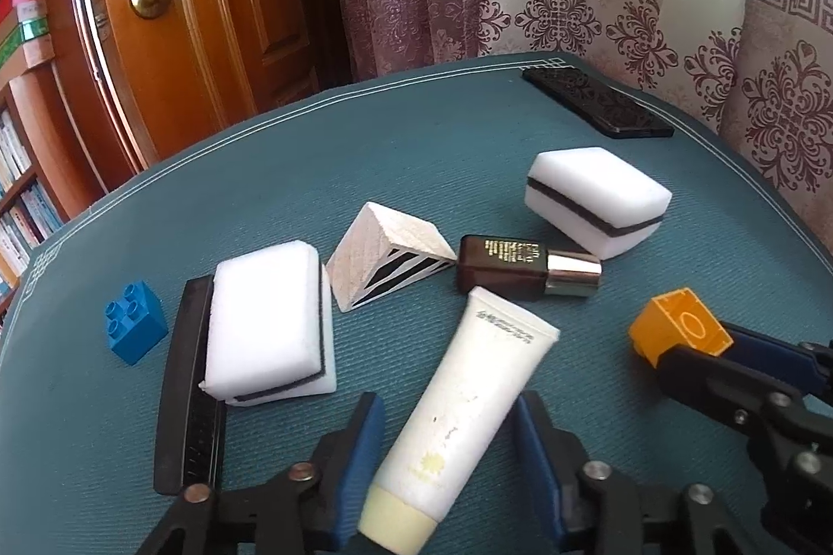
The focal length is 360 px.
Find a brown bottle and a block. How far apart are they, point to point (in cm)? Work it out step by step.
Brown bottle: at (515, 269), depth ~ 13.9 cm
Block: at (387, 250), depth ~ 13.7 cm
Gap across the image ~ 5.0 cm
Depth gap = 13.9 - 13.7 = 0.2 cm
Straight-line distance = sqrt(gap across the image**2 + depth gap**2) = sqrt(5.0**2 + 0.2**2) = 5.0 cm
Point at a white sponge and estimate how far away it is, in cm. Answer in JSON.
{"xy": [585, 191], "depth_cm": 13.2}
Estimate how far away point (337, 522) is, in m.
0.065
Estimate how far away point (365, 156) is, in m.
0.233
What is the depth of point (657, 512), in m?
0.063
